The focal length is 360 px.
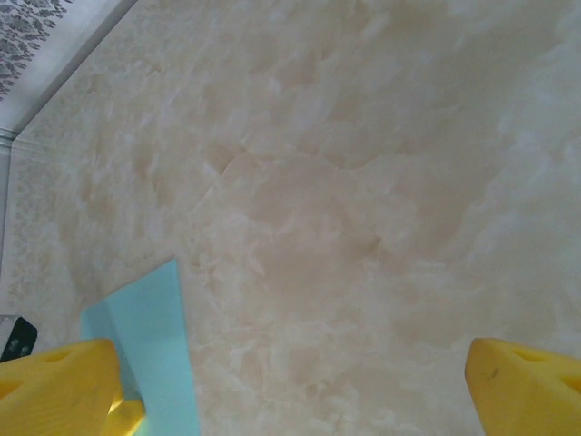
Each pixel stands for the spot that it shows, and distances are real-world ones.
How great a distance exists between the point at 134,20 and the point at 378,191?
1.286ft

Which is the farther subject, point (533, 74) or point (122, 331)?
point (122, 331)

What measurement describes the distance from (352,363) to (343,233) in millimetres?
72

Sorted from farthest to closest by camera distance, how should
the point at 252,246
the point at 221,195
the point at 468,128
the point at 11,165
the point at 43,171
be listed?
the point at 11,165 → the point at 43,171 → the point at 221,195 → the point at 252,246 → the point at 468,128

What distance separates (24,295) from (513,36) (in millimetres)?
673

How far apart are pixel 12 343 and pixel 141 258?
0.383ft

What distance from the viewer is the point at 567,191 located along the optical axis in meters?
0.145

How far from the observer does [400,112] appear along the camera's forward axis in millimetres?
195

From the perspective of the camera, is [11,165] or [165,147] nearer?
[165,147]

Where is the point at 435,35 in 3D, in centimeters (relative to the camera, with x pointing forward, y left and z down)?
(18.8, -7.7, -9.9)

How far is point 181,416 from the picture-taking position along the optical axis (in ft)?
0.914

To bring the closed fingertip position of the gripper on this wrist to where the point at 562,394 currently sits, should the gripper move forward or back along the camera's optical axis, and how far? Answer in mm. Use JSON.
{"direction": "back", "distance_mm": 30}

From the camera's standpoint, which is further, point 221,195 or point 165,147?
point 165,147

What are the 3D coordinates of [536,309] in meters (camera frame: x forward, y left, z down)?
(0.147, -0.102, 0.036)

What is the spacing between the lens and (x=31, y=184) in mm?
593

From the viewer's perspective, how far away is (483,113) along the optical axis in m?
0.169

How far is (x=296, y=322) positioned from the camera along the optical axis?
0.221 metres

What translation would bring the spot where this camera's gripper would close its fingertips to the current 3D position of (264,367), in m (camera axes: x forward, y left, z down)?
(0.139, 0.018, 0.060)

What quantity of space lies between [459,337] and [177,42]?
13.93 inches

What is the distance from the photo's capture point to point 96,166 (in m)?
0.436

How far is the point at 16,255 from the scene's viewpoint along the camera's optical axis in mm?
595

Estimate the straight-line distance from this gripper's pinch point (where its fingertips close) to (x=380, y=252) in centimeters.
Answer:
11.2

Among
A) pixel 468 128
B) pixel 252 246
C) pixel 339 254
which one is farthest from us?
pixel 252 246

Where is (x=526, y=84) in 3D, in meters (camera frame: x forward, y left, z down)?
(0.159, -0.106, -0.062)

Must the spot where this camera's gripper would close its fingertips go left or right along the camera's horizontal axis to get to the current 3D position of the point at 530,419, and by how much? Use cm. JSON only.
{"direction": "right", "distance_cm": 4.7}

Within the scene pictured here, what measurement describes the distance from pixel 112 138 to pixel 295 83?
27.4 centimetres

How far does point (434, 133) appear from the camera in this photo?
0.183 m
